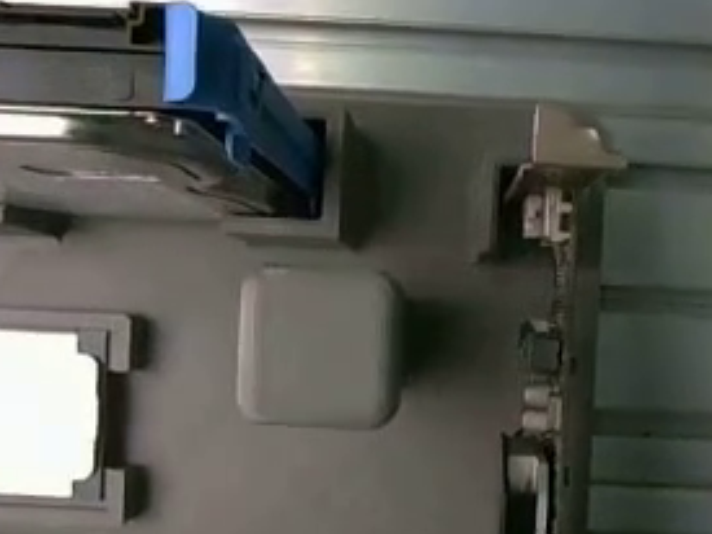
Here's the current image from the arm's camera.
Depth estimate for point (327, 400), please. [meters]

0.185 meters

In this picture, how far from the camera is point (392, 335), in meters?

0.186 meters

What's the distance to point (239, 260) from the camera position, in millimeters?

331 millimeters

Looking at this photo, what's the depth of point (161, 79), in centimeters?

18.2 centimeters

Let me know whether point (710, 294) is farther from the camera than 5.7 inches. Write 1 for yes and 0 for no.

1

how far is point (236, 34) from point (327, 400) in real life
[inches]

2.6 inches

